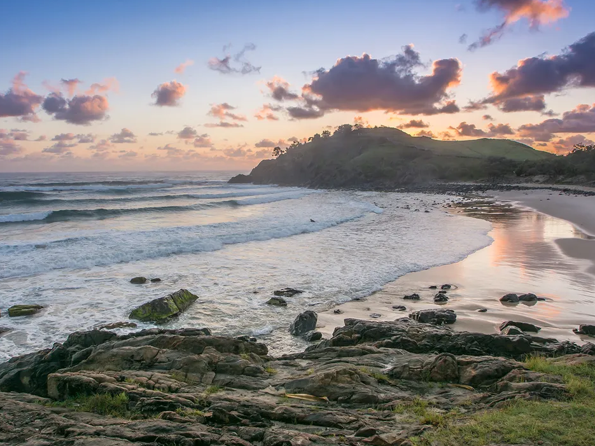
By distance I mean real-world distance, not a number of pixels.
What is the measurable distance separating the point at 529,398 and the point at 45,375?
8046 millimetres

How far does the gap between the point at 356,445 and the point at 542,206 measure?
45.5 metres

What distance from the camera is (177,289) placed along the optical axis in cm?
1535

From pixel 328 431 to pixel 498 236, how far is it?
78.8 feet

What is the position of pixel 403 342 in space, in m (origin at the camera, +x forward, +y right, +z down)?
(9.06, 2.31, 2.64)

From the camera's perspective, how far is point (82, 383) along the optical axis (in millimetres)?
6268

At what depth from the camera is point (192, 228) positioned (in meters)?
29.5

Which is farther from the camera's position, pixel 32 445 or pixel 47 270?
pixel 47 270

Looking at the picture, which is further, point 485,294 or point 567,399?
point 485,294

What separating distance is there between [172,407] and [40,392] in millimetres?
2858

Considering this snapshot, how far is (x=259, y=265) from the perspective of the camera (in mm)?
19360

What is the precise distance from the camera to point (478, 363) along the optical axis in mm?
7389

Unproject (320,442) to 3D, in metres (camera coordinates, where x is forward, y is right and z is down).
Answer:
(4.81, 0.26, 2.57)

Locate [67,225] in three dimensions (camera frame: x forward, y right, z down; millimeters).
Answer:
(30722, -18270, 207)

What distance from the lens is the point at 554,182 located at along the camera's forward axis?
257 ft

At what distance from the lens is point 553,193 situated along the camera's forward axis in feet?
190

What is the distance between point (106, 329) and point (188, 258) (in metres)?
9.70

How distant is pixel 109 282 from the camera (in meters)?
16.2

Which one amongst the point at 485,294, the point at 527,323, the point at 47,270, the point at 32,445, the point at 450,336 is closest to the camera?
the point at 32,445

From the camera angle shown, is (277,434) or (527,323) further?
(527,323)

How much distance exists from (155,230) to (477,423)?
25.8 meters

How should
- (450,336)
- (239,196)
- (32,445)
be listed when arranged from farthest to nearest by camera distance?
(239,196), (450,336), (32,445)

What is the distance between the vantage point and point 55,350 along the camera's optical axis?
7964mm
